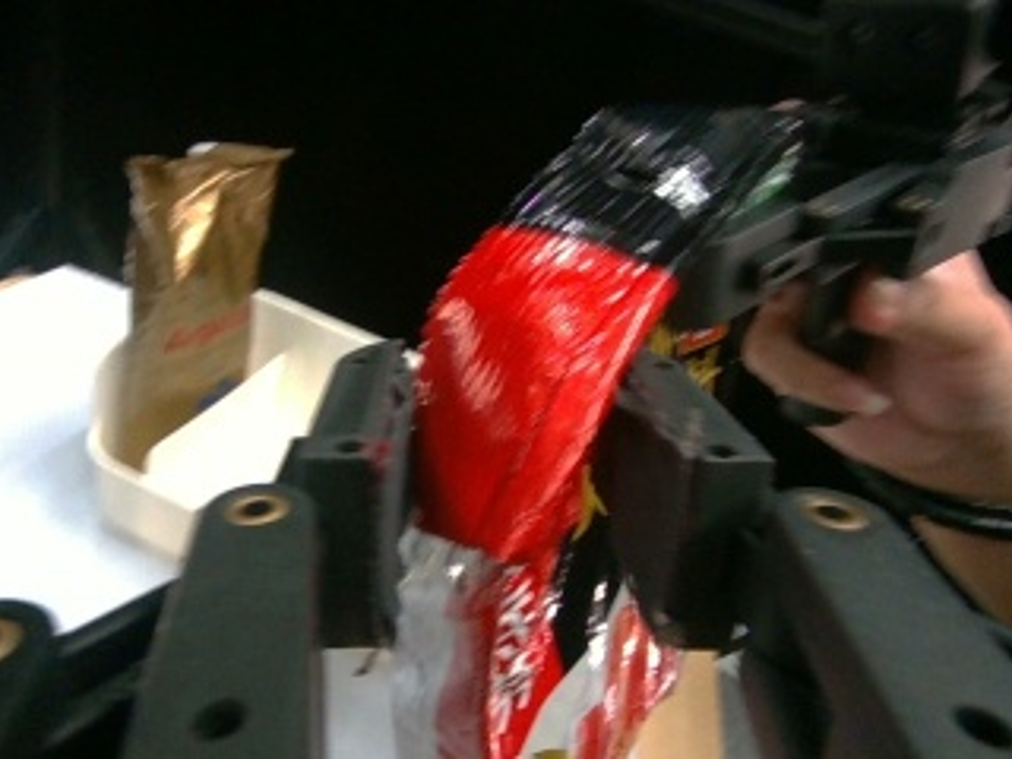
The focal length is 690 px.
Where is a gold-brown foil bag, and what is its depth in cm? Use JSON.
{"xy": [203, 194], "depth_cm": 31.8}
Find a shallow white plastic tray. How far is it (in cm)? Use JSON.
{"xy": [222, 450], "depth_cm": 39.2}
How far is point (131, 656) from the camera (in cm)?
6.3
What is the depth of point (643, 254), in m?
0.119
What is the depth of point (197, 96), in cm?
119.6
